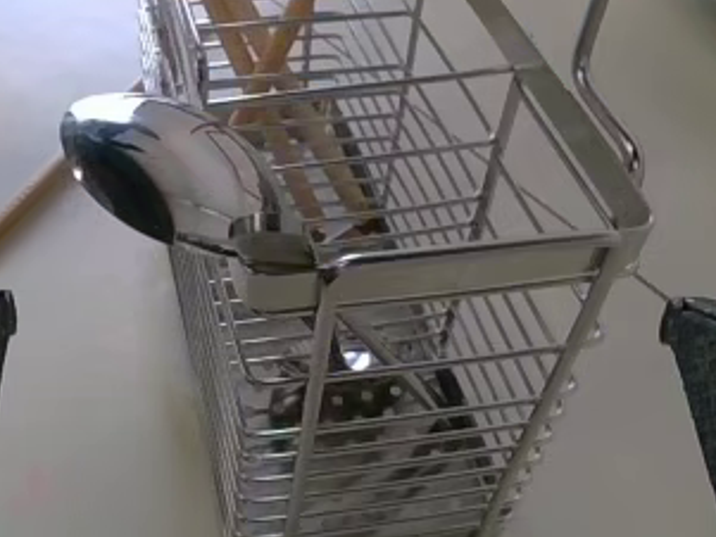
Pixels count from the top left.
How far does the spot at pixel x=210, y=174 lie from the point of view of this shot in millimetres?
169
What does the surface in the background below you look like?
Plain, smooth and pale grey
Depth of the metal spoon near x=170, y=172 from the viewer in millimetres?
169
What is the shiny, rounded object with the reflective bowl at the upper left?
A metal spoon or ladle
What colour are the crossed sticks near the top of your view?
Light brown
